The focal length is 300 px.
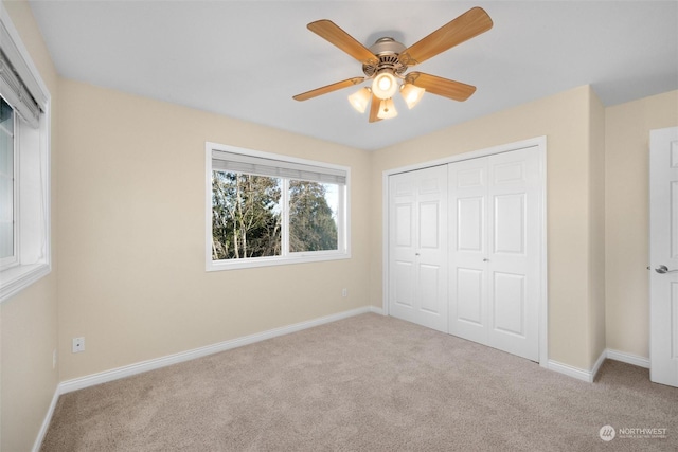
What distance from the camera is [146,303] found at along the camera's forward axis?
2559 mm

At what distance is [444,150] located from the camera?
339 centimetres

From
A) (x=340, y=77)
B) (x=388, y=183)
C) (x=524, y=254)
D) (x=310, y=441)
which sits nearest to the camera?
(x=310, y=441)

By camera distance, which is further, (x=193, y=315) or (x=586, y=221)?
(x=193, y=315)

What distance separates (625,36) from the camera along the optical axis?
5.82 feet

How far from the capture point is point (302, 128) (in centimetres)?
337

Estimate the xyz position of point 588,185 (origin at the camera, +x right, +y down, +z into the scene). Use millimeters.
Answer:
(2006, -324, 2383)

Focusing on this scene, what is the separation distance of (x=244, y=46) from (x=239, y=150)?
4.50ft

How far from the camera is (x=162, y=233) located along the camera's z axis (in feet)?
8.68

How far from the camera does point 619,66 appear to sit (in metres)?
2.09

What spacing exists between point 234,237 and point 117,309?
3.89 feet

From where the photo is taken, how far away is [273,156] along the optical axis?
3352mm

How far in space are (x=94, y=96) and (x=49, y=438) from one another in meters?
2.35

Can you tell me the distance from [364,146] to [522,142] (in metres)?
1.93

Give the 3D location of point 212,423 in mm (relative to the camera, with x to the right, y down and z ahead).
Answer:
(-796, 1246, 1863)

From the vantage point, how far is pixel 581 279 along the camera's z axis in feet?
7.91

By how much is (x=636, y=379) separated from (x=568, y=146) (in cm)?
195

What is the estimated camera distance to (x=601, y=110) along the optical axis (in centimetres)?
267

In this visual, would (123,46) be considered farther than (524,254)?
No

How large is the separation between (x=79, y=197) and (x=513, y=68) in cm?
336

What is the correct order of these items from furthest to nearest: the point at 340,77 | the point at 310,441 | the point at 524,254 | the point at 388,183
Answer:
the point at 388,183 > the point at 524,254 > the point at 340,77 > the point at 310,441

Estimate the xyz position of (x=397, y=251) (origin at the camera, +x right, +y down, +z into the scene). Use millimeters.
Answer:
(798, 345, 4020)

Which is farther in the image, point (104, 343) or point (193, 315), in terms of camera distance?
point (193, 315)
